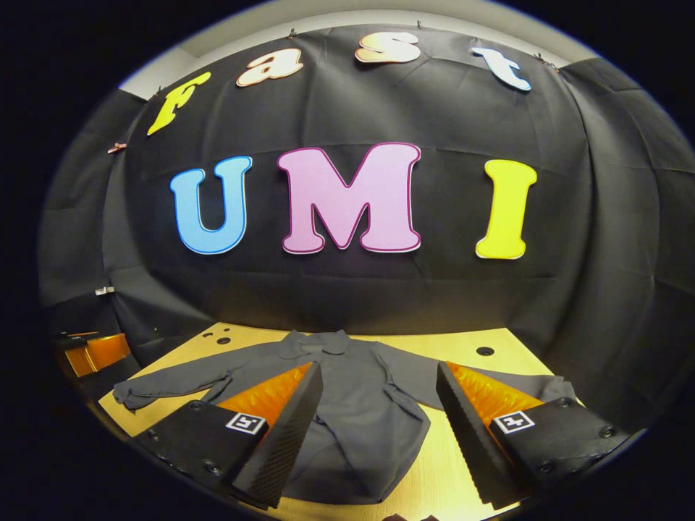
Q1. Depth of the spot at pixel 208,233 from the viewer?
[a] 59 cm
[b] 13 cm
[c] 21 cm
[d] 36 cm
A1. [a] 59 cm

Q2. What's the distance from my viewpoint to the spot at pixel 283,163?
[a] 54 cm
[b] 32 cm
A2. [a] 54 cm

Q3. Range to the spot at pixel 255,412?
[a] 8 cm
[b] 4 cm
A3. [a] 8 cm

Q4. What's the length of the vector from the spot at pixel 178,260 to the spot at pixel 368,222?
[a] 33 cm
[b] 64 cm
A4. [b] 64 cm

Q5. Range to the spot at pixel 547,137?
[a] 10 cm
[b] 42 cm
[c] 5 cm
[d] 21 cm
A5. [b] 42 cm

